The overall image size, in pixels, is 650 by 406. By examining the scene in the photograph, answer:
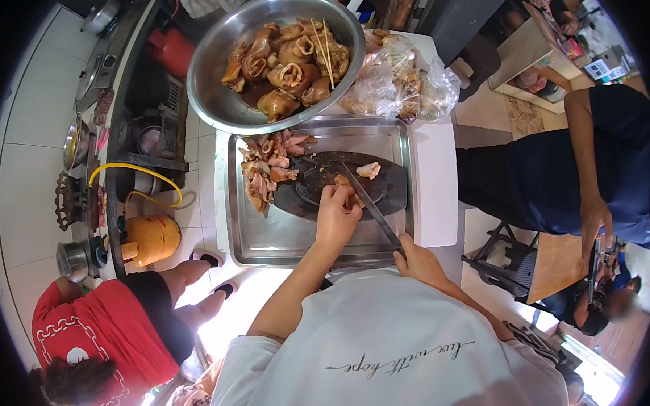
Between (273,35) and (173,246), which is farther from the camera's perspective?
(173,246)

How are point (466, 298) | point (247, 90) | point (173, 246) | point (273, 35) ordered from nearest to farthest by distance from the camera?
point (466, 298) → point (273, 35) → point (247, 90) → point (173, 246)

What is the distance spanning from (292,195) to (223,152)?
0.211 metres

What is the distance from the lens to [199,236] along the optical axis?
4.167 feet

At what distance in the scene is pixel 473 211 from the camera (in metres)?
1.233

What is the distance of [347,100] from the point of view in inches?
17.93

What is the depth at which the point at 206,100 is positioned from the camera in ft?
1.475

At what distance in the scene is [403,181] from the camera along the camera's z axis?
47.4cm

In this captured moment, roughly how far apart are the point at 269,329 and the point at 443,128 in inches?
22.60

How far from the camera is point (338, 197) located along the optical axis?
1.321 feet

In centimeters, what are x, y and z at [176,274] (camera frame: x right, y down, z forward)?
(-70.4, 33.1, 83.3)

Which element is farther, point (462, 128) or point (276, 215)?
point (462, 128)

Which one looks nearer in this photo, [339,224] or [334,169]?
[339,224]

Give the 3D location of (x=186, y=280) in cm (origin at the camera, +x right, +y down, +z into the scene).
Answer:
(-68.1, 37.1, 88.2)

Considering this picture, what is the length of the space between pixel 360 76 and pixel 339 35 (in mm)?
172

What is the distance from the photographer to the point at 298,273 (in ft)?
1.215

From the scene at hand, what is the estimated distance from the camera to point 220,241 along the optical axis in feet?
1.670

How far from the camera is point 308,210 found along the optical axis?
1.576 feet

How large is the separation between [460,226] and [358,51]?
1.306 metres

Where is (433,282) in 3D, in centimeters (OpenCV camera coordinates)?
(18.7, 13.6, 33.1)

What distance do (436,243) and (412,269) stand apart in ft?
0.585

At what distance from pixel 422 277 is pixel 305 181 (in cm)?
30.8

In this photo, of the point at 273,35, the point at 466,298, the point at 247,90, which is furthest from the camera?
the point at 247,90
